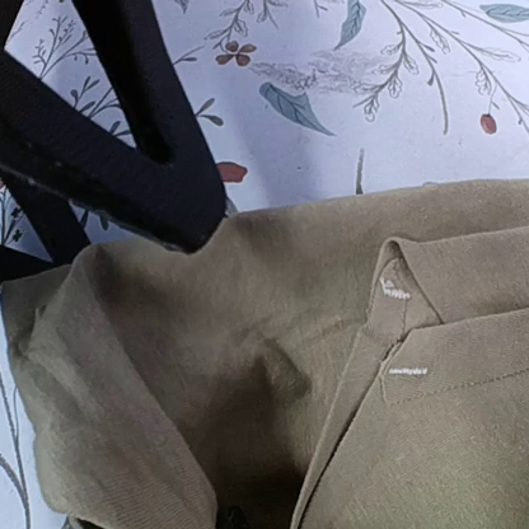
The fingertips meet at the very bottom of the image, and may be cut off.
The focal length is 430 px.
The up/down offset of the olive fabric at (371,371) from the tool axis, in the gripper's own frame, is 1.4 inches up.
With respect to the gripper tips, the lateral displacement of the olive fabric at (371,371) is 1.4 inches to the right.
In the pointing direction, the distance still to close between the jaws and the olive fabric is 0.4 inches.
